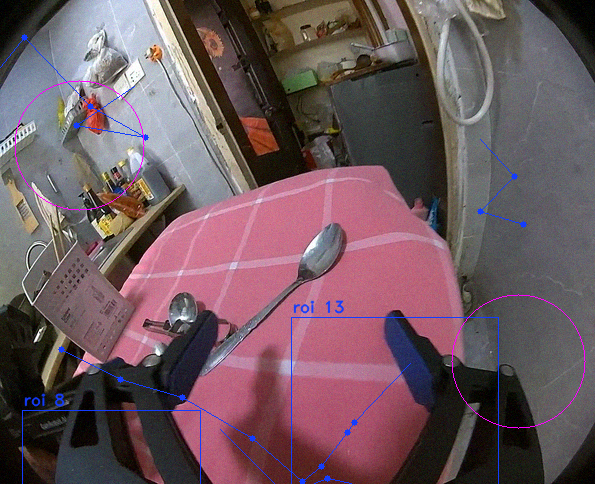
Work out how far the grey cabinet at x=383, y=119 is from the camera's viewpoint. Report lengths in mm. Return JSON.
{"result_mm": 810}
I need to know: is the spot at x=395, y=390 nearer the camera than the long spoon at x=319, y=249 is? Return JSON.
{"result": true}
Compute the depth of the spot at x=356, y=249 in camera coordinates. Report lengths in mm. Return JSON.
{"result_mm": 179}
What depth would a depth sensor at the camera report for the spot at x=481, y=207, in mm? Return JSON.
{"result_mm": 590}
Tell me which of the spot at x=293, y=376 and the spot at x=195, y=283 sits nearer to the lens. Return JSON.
{"result": "spot at x=293, y=376"}
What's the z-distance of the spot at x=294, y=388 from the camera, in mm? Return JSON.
{"result_mm": 110}
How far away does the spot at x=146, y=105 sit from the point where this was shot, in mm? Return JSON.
{"result_mm": 550}
